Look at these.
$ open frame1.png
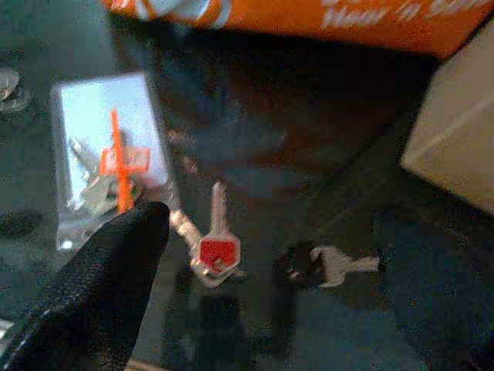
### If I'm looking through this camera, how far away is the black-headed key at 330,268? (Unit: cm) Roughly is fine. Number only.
17

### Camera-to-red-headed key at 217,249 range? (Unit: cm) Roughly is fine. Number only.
17

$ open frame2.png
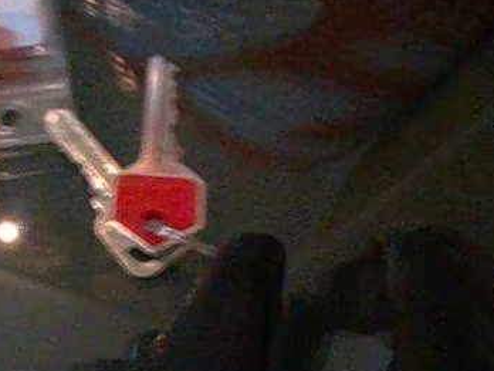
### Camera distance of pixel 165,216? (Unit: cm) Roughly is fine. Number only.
14

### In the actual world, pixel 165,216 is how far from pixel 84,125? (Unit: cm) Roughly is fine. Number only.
3

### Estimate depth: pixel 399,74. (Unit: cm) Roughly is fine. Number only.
17

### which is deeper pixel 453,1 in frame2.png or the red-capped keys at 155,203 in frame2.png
pixel 453,1 in frame2.png

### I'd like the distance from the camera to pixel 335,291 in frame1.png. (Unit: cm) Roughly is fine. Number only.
17

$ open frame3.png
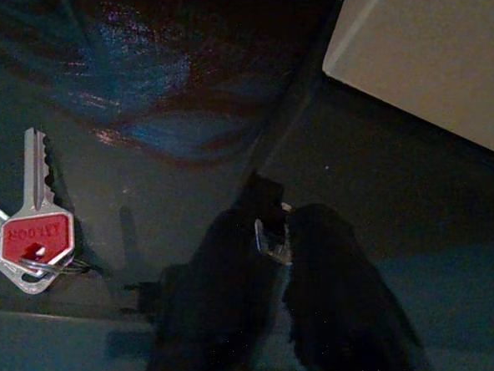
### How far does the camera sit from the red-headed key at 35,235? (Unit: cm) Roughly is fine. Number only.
11

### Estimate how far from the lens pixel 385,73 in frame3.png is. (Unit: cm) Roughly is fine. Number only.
14

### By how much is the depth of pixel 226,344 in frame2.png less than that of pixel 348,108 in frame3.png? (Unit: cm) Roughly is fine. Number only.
9

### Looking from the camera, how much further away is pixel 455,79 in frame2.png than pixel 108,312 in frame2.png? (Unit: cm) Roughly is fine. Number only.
4

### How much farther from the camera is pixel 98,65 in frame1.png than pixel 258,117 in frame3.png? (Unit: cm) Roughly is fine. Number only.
7

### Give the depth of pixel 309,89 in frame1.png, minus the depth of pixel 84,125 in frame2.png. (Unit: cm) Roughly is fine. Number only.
7

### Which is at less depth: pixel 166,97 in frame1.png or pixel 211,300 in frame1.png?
pixel 211,300 in frame1.png

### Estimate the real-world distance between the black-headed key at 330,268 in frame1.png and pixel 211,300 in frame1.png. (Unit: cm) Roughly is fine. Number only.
7

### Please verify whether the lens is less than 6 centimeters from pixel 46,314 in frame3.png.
No.

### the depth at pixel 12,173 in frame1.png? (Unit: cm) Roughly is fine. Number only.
18

